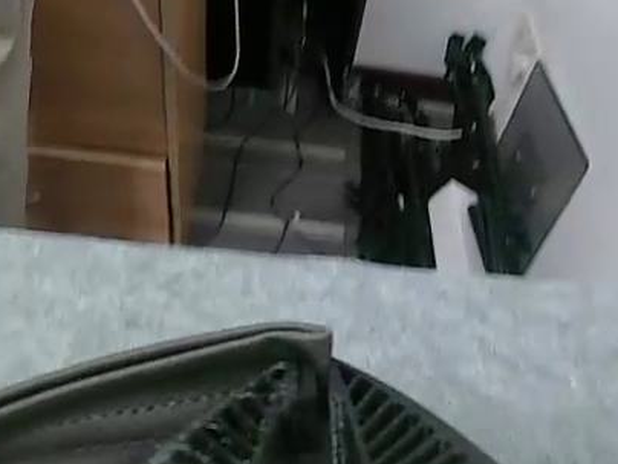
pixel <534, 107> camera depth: 947 millimetres
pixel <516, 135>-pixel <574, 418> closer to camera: pixel <574, 418>
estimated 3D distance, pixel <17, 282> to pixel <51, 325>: 28 millimetres
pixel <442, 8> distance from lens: 1081 millimetres
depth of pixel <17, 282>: 301 millimetres
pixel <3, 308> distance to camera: 293 millimetres
